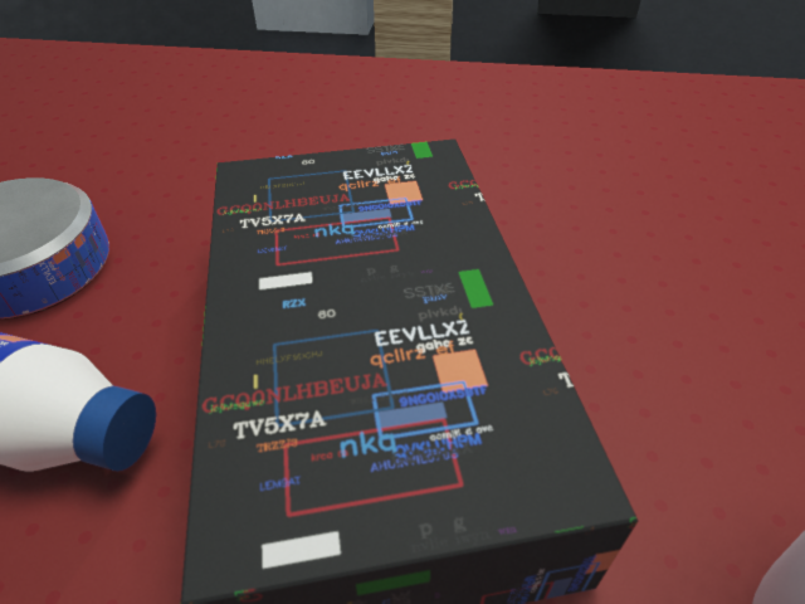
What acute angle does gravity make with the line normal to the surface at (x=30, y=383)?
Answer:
roughly 26 deg
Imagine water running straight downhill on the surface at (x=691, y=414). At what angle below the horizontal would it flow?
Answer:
roughly 0 deg
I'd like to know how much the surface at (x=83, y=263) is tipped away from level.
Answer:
roughly 90 deg
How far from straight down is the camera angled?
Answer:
roughly 45 deg
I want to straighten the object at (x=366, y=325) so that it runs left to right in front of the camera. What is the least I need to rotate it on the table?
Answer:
roughly 80 deg
